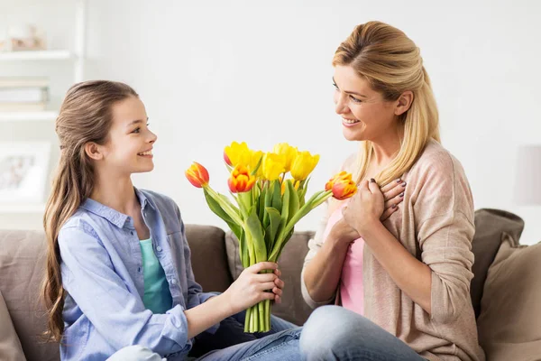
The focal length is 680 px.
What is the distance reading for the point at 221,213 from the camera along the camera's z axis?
5.35 feet

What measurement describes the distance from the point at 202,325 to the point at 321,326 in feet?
1.03

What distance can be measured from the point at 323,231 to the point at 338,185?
535 mm

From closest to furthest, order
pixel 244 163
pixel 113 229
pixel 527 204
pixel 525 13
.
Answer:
pixel 244 163 → pixel 113 229 → pixel 527 204 → pixel 525 13

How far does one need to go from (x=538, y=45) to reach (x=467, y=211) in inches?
75.8

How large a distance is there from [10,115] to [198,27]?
1126 millimetres

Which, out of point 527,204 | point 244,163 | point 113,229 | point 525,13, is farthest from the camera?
point 525,13

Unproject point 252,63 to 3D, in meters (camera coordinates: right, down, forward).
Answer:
(-0.10, -0.63, 3.65)

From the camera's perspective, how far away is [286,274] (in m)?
2.31

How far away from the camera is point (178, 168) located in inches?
148

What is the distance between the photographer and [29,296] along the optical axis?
202cm

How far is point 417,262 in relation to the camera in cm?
169

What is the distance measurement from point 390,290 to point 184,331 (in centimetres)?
54

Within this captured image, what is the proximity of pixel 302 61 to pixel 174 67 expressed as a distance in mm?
719

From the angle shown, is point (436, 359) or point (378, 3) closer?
point (436, 359)

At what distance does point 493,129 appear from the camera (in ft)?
11.1

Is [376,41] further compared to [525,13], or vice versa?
[525,13]

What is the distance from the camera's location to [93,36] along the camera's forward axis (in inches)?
150

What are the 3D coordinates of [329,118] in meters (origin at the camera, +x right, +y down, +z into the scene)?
(0.31, -0.33, 3.58)

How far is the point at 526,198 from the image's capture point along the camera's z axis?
2.67 meters

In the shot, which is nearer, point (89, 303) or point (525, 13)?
point (89, 303)

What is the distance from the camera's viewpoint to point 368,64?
175 centimetres

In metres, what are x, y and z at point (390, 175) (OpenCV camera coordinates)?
(0.32, -0.01, 1.80)
